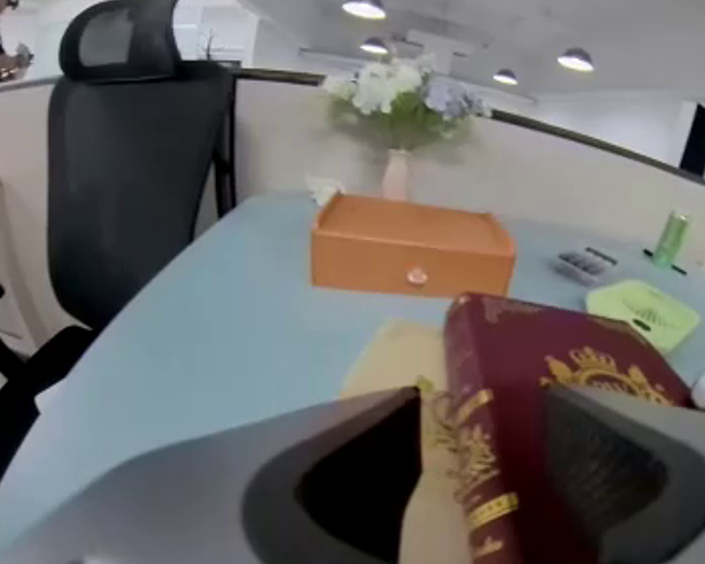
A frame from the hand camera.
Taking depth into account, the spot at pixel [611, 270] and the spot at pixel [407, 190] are 48 centimeters apart.
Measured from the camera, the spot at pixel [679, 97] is 192 centimeters away.
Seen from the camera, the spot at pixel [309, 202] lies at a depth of 65 centimeters.
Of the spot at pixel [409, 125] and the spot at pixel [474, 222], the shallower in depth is the spot at pixel [474, 222].
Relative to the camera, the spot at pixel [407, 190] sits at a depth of 66 centimeters.
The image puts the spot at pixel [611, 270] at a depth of 46 centimeters.
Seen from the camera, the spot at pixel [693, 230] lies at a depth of 63 centimeters.
